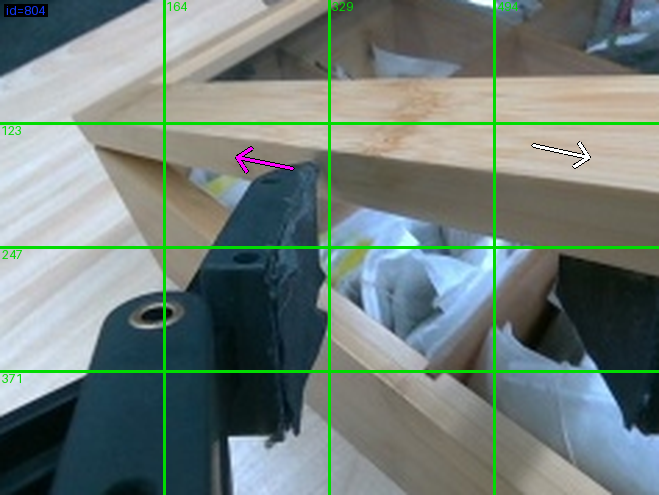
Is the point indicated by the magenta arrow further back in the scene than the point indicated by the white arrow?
yes

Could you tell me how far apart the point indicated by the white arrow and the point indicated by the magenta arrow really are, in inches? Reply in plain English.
Straight-line distance, the point indicated by the white arrow to the point indicated by the magenta arrow: 4.0 inches.

